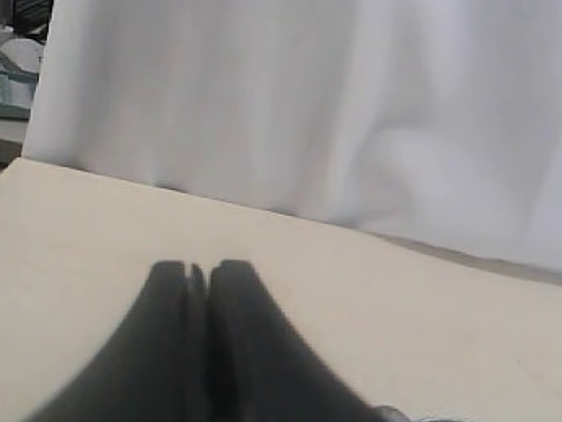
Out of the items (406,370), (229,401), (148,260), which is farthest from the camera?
(148,260)

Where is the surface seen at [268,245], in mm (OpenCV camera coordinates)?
(-10, 29, 669)

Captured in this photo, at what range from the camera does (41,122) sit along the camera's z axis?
2.407 ft

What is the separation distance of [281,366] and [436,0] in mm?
604

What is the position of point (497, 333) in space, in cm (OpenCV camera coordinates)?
(15.7, 8.8, 61.4)

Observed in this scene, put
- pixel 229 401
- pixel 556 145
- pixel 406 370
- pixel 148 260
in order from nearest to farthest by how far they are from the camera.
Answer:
pixel 229 401, pixel 406 370, pixel 148 260, pixel 556 145

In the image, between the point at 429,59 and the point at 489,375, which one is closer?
the point at 489,375

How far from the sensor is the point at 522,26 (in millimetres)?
649

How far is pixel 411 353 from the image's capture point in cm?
56.9

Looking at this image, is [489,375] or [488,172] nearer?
[489,375]

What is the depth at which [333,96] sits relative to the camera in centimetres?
69.1

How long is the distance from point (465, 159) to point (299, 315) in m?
0.210

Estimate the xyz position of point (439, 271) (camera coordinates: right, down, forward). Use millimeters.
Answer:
(130, 49, 683)

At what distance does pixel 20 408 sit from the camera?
44.2 cm

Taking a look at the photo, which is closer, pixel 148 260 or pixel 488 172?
pixel 148 260

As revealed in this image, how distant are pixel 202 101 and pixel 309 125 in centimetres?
10.0

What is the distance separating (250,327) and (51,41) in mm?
662

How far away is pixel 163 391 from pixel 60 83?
0.681 meters

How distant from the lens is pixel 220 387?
9.4 cm

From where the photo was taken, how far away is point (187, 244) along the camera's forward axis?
0.646 m

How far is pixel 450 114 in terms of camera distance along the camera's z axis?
672mm

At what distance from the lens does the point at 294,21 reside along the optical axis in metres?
0.679

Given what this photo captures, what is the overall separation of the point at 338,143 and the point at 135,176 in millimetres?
196
